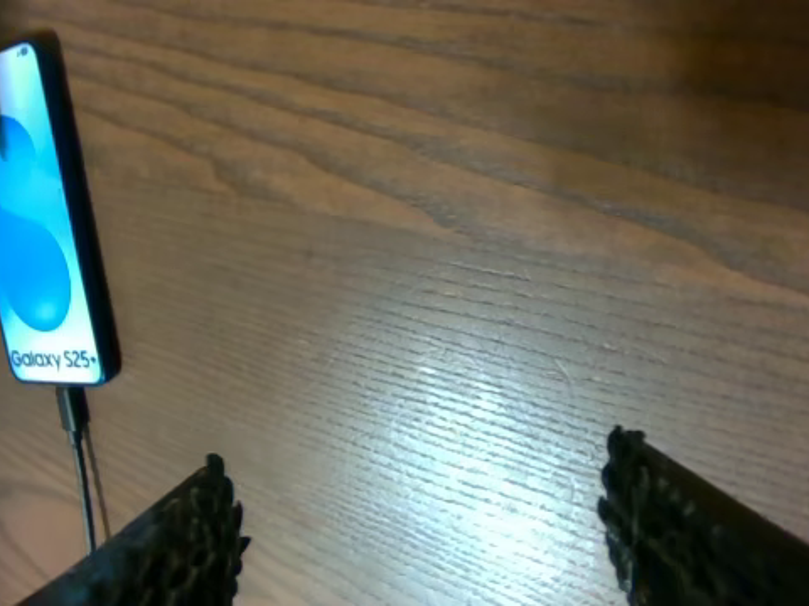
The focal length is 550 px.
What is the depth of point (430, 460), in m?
0.20
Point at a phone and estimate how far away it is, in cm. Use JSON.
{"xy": [7, 91], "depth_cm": 24.2}
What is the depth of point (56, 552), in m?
0.31
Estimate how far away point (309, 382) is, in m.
0.22
